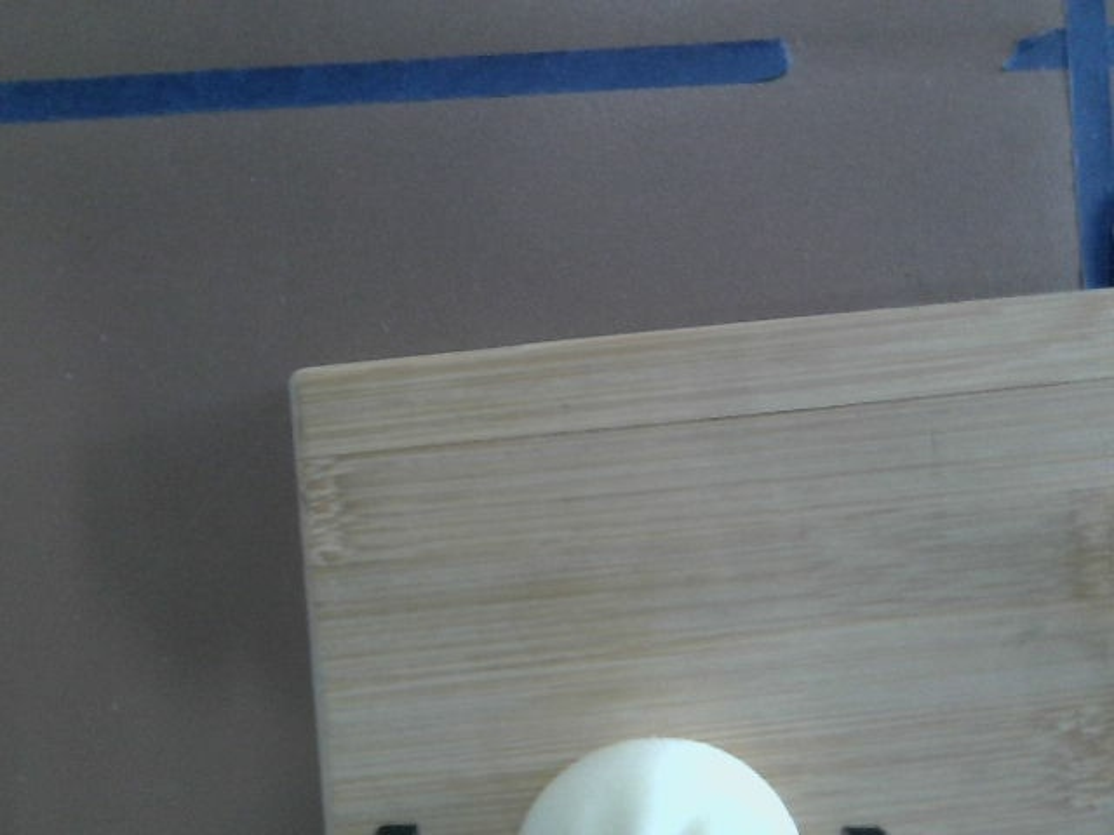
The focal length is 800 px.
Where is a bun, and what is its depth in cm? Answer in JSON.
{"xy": [660, 792], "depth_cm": 14.4}
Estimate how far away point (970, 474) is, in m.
0.171
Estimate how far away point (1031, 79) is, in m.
0.191
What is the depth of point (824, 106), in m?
0.191
